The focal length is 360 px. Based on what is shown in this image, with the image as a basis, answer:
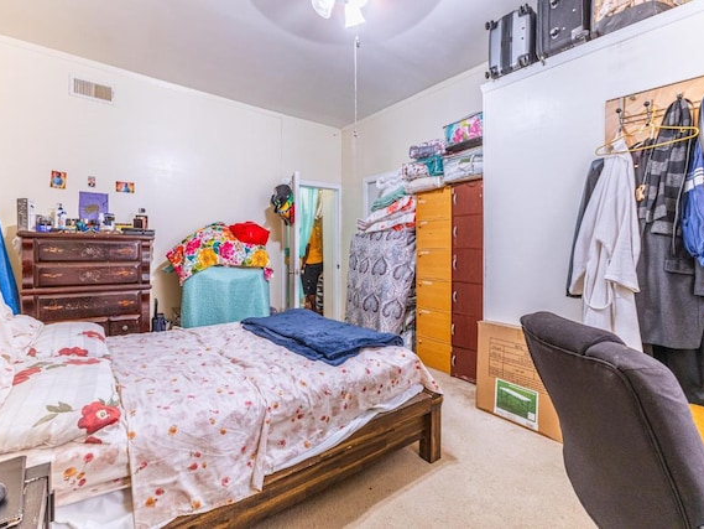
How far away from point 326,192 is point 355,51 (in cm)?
233

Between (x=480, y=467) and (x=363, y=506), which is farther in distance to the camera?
(x=480, y=467)

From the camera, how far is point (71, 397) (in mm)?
1136

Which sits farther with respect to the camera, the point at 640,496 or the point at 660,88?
the point at 660,88

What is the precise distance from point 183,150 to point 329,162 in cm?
190

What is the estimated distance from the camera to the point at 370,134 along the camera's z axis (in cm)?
460

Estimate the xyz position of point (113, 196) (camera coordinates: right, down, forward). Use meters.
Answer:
(-2.23, -0.63, 3.32)

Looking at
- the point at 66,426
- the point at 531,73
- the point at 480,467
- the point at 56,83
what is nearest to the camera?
the point at 66,426

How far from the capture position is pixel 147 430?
45.8 inches

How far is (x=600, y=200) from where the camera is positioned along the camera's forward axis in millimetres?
1996

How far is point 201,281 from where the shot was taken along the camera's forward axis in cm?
340

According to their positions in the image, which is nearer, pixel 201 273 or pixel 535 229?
pixel 535 229

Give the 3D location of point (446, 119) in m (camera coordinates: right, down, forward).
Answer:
(0.95, -1.48, 3.70)

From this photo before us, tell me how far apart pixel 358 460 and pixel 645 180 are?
2.02 metres

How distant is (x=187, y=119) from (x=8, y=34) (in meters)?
1.40

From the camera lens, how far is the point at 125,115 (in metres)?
3.36

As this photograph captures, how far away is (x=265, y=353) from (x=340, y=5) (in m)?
2.35

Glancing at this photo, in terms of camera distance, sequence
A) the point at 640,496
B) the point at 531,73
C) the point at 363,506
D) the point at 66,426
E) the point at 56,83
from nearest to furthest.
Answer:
the point at 640,496 → the point at 66,426 → the point at 363,506 → the point at 531,73 → the point at 56,83

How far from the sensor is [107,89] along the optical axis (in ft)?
10.7

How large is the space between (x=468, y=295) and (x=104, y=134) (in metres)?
3.59

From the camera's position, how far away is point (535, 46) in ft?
7.88

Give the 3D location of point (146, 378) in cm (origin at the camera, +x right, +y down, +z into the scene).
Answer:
(-87, 48, 151)

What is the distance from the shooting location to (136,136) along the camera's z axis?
3.42 meters
